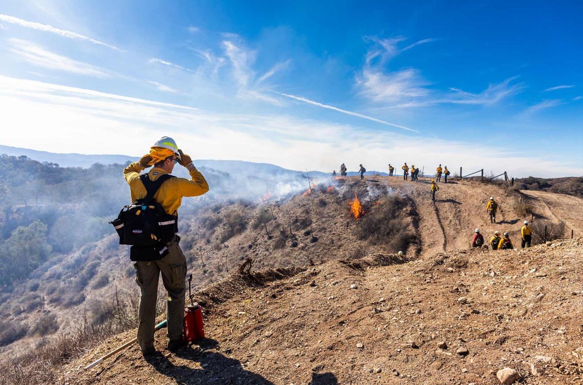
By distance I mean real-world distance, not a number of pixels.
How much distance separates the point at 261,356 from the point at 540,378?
8.03 feet

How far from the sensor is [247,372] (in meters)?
2.94

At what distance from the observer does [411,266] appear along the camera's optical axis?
580 cm

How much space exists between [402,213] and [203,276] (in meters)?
17.0

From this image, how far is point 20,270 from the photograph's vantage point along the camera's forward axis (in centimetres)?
3953

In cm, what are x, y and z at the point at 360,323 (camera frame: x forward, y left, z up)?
(354, -84, -160)

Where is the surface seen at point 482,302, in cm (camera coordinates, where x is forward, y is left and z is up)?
(363, -239, -138)

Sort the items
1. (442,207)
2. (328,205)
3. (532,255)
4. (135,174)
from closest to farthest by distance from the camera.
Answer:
(135,174) < (532,255) < (442,207) < (328,205)

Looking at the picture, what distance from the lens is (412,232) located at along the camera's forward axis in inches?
798

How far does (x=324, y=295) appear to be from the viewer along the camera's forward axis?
15.1 feet

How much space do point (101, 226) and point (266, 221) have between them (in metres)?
35.6

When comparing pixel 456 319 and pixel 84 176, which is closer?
pixel 456 319

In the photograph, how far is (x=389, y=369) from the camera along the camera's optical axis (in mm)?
2625

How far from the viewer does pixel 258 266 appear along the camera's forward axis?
72.8ft

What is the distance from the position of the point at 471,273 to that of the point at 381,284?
148 cm

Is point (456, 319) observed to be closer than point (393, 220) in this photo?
Yes

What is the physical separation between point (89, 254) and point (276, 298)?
46.3 m

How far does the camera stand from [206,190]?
3287mm

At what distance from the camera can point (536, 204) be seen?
18500 millimetres

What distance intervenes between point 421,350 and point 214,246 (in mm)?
28442

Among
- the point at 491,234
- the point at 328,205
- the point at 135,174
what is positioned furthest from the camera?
the point at 328,205

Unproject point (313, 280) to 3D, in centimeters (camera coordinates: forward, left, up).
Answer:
(550, -41, -167)

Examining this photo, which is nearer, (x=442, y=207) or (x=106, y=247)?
(x=442, y=207)
